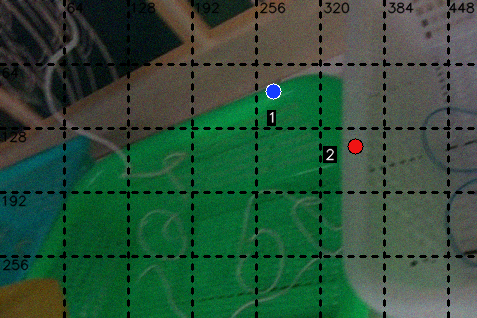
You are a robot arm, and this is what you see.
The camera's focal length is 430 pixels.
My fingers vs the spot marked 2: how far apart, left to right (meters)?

Right by 0.062 meters

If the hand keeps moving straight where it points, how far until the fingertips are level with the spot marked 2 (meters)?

~0.196 meters

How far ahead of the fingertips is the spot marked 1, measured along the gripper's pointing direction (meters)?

~0.315 meters

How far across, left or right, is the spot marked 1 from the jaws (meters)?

Right by 0.008 meters

